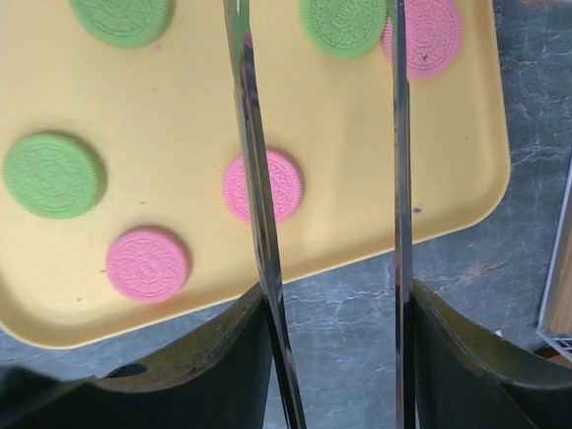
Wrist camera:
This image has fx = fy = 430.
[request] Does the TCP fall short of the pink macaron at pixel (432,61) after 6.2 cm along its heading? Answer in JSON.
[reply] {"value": true}
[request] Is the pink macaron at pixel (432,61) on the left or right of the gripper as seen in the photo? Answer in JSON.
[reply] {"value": "right"}
